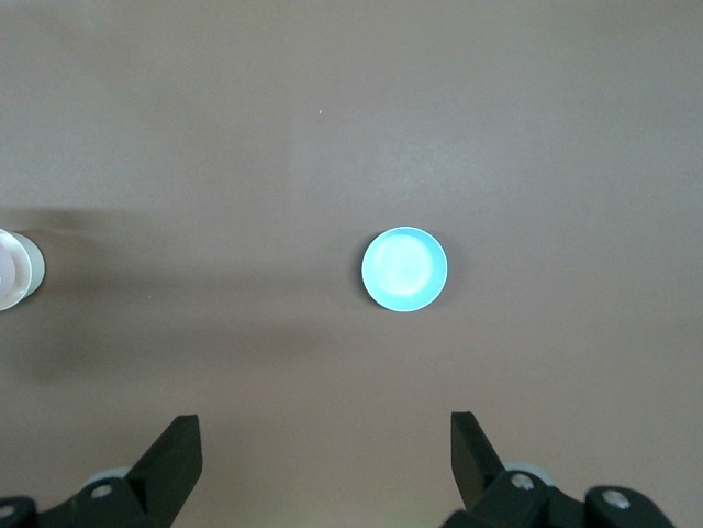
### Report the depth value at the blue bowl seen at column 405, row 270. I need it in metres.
approx. 0.635 meters

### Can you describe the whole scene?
The camera looks at a plain, greyish-brown surface that is mostly empty. A round, light blue container sits near the centre, and a white round object is partly cut off at the left edge. Two dark gripper fingers with visible screws reach in from the bottom corners.

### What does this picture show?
It shows a robot gripper over a plain surface with a round light blue container near the middle and a white round object at the left edge.

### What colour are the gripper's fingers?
Black

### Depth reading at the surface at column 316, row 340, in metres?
approx. 0.657 meters

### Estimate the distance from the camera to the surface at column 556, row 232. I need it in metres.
approx. 0.638 meters

